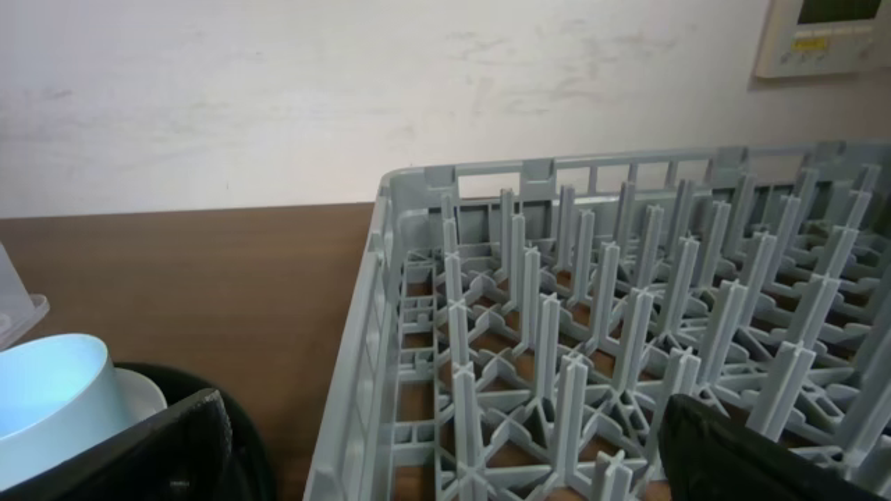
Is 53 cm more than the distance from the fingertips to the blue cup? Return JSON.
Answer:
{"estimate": true}
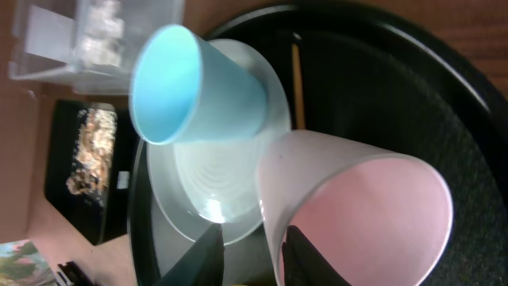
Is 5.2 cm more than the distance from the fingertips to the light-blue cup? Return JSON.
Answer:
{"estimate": false}
